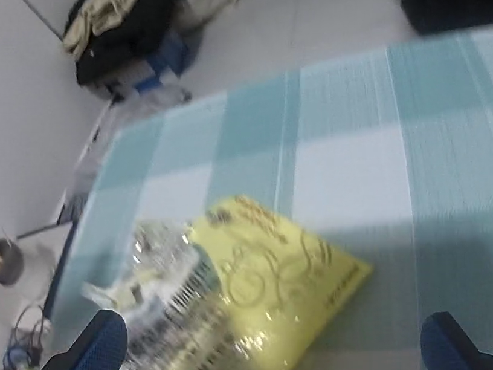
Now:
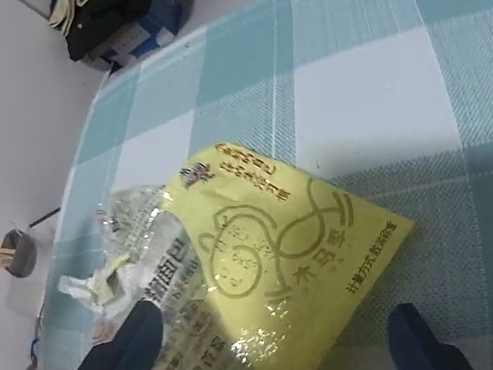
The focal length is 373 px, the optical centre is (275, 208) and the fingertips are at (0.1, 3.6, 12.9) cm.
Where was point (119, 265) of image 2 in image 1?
[144, 278]
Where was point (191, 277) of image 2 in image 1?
[211, 290]
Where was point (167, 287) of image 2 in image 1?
[191, 296]
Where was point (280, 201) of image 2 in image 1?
[281, 243]
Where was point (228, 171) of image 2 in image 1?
[244, 218]
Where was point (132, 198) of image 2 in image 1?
[155, 227]
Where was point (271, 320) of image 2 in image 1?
[268, 324]
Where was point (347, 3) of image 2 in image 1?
[344, 95]
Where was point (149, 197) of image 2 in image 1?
[174, 229]
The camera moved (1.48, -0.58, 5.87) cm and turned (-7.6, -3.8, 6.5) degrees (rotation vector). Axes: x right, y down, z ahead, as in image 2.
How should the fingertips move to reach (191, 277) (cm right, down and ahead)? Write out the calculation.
Same point in image 1: (211, 290)
Lens distortion: small
Corrected for the turn = (211, 290) rotated by (7.6, 3.8, -6.5) degrees = (244, 244)
Shift in x = 244 - 191 = 53 px
Pixels from centre = 244 - 275 = -31 px
Depth = (focal length * move right - pixels from centre * move ahead) / shift = (373 * 1.48 - (-31) * 5.87) / 53 = (552.04 - (-181.97)) / 53 = 734.01 / 53 = 13.8 cm
Right of the camera = (x - centre x) * depth / focal length = (191 - 275) * 13.8 / 373 = -3.1 cm
Down from the camera = (y - centre y) * depth / focal length = (277 - 208) * 13.8 / 373 = 2.6 cm
From the fingertips = (right, down, depth) - fingertips = (-3.1, 2.6, 13.8) - (0.1, 3.6, 12.9) = (-3.2, -1.0, 0.9) cm
Would closing now pinch that exact spot? maybe
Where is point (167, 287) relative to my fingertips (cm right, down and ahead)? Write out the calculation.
Same point in image 1: (191, 296)
Lens distortion: small
Corrected for the turn = (191, 296) rotated by (7.6, 3.8, -6.5) degrees = (226, 252)
Shift in x = 226 - 167 = 59 px
Pixels from centre = 226 - 275 = -49 px
Depth = (focal length * move right - pixels from centre * move ahead) / shift = (373 * 1.48 - (-49) * 5.87) / 59 = (552.04 - (-287.63)) / 59 = 839.67 / 59 = 14.2 cm
Right of the camera: about -4.3 cm
Down from the camera: about 3.1 cm
From the fingertips = (right, down, depth) - fingertips = (-4.3, 3.1, 14.2) - (0.1, 3.6, 12.9) = (-4.4, -0.5, 1.3) cm
Would closing now pinch that exact spot? maybe
